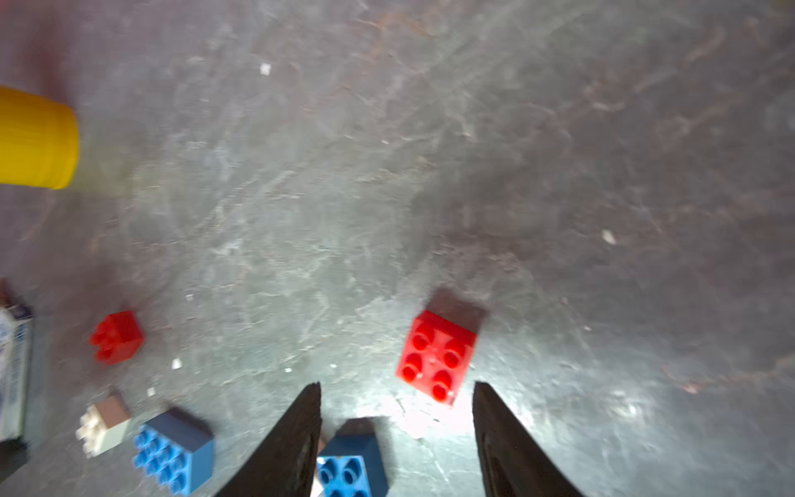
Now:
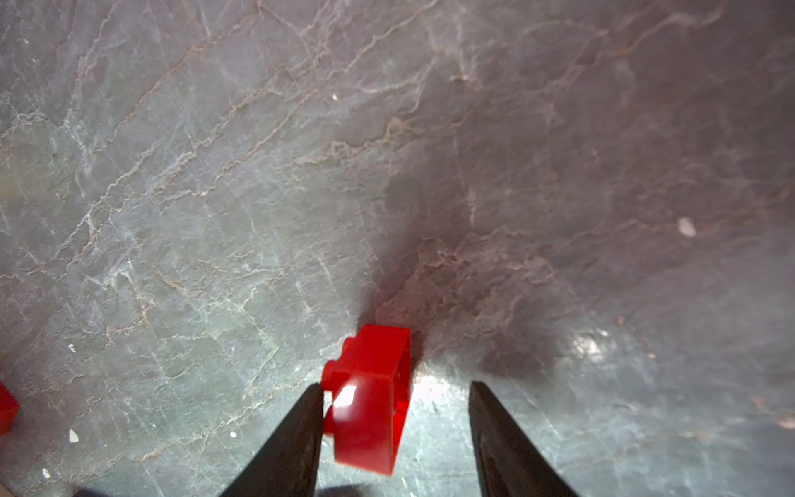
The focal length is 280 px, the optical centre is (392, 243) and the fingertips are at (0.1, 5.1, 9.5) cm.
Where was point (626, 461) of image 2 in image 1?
[570, 411]
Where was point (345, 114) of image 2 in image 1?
[390, 152]
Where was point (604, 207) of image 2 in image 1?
[553, 220]
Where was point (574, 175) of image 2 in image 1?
[533, 198]
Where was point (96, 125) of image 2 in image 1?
[236, 151]
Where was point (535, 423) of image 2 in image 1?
[504, 375]
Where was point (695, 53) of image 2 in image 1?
[608, 126]
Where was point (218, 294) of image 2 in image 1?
[294, 265]
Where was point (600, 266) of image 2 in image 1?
[551, 261]
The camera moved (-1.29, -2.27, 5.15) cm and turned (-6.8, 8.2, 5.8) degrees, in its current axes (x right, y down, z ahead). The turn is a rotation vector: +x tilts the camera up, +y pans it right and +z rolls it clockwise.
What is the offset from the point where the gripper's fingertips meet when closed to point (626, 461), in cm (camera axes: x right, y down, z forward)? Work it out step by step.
Same point in image 1: (570, 411)
Lens distortion: small
Without the rotation = (570, 411) rotated by (6.8, -8.2, -5.8) degrees = (522, 344)
Shift in y = 344 - 461 = -117 px
Pixels from centre = 344 - 243 = 101 px
Depth = (focal length × move down - pixels from centre × move ahead) / shift = (280 × (-2.27) - 101 × 5.15) / (-117) = (-635.6 - 520.15) / (-117) = -1155.75 / (-117) = 9.9 cm
Right of the camera ≈ 8.3 cm
Down from the camera ≈ 7.2 cm
From the fingertips = (right, down, depth) - fingertips = (8.3, 7.2, 9.9) - (0.1, 5.1, 9.5) = (8.2, 2.1, 0.4) cm
Would closing now pinch that exact spot? no
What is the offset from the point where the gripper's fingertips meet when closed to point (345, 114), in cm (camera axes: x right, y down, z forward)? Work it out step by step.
Same point in image 1: (390, 152)
Lens distortion: small
Without the rotation = (390, 152) rotated by (6.8, -8.2, -5.8) degrees = (337, 115)
Shift in x = 337 - 345 = -8 px, too small to triangulate
Depth by eye ≈ 10.5 cm
Right of the camera ≈ -1.8 cm
Down from the camera ≈ -4.5 cm
From the fingertips = (right, down, depth) - fingertips = (-1.8, -4.5, 10.5) - (0.1, 5.1, 9.5) = (-1.9, -9.6, 1.0) cm
Would closing now pinch that exact spot? no
